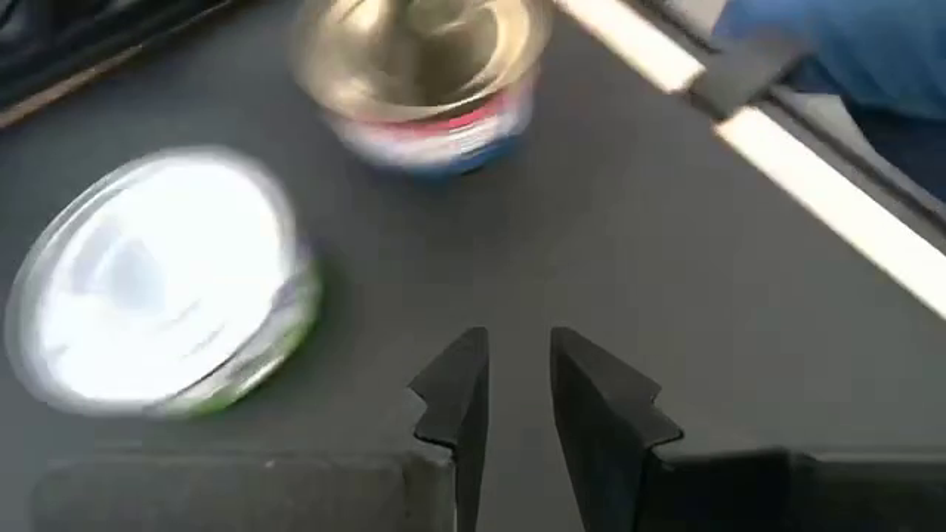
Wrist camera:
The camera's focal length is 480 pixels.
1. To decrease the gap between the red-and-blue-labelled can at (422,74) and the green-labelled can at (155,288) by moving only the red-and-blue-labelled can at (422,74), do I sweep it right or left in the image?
left
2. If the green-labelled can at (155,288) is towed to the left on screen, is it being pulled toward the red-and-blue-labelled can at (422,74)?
no
